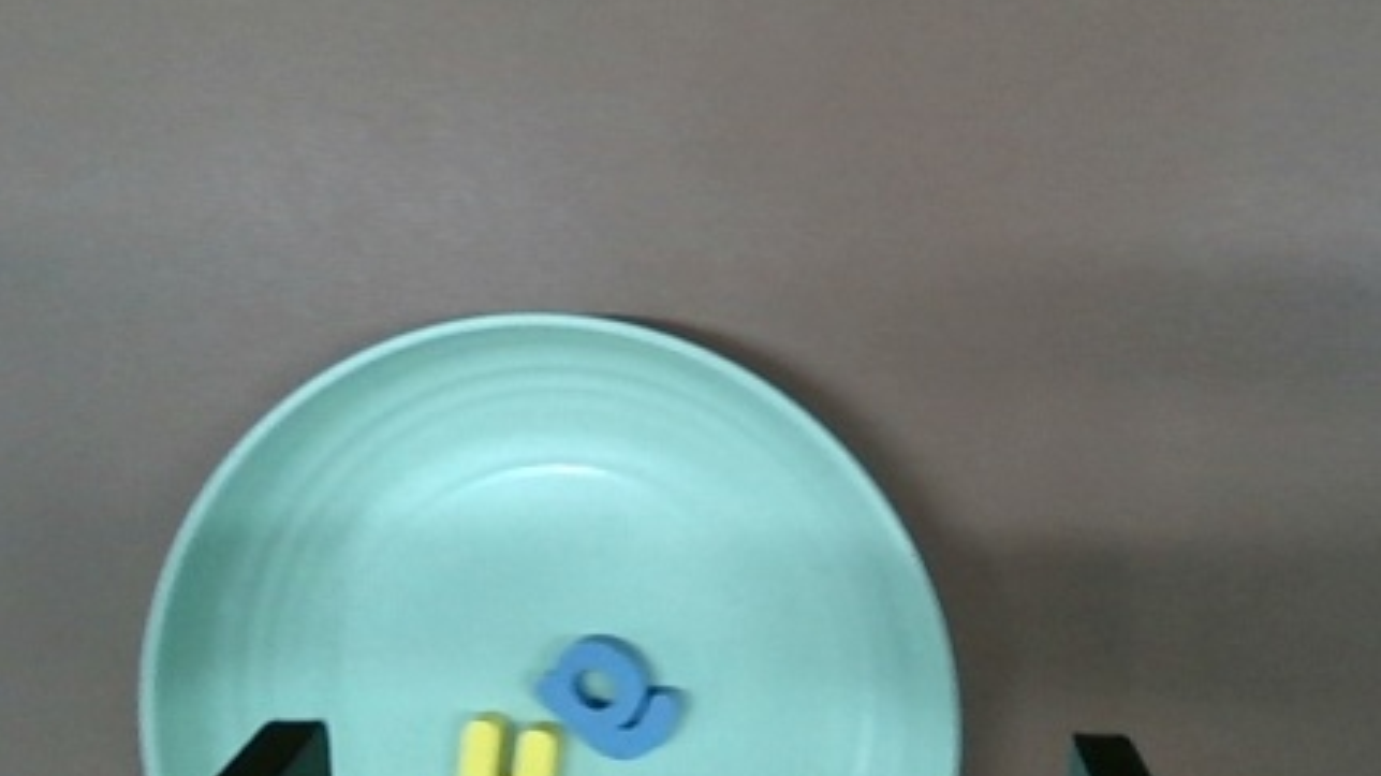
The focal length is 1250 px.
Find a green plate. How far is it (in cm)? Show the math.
Position in the image: (500, 487)
Opposite edges: (143, 698), (954, 698)
Size in the image = 954 - 143 = 811 px
Real size ≈ 19.9 cm
Depth = focal length · real size / size in the image = 1250 · 19.9 / 811 = 30.7 cm
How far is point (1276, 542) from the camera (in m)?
0.31
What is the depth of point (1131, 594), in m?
0.32
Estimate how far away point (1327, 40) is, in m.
0.31
